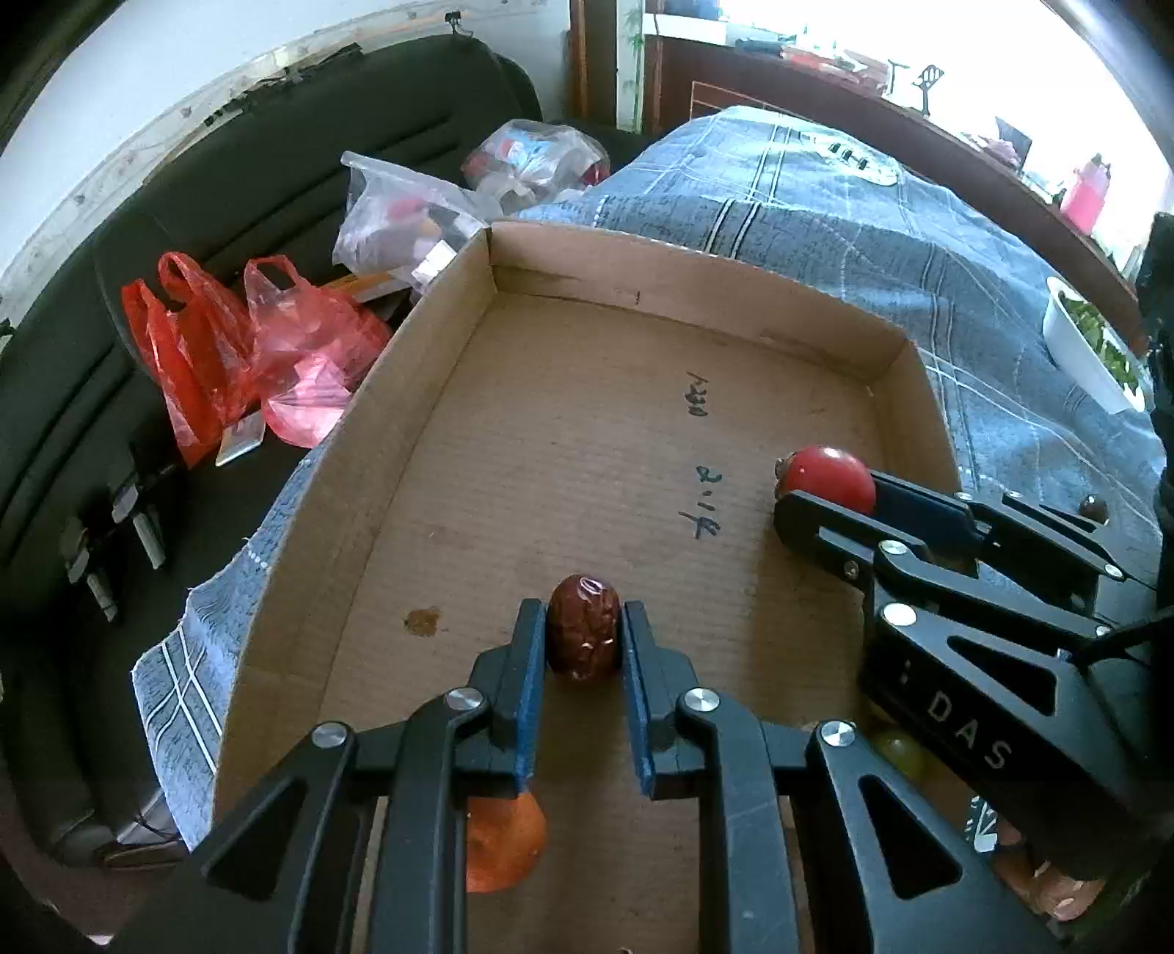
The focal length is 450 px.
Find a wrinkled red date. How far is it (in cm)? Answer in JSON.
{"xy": [584, 628], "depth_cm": 11.2}
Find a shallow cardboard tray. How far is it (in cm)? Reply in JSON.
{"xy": [470, 456], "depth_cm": 15.3}
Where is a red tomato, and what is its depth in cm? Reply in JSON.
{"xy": [830, 474], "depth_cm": 12.8}
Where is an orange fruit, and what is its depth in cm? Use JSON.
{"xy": [507, 845], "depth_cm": 7.9}
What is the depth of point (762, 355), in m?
0.19
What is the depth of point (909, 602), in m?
0.07
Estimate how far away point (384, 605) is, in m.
0.13
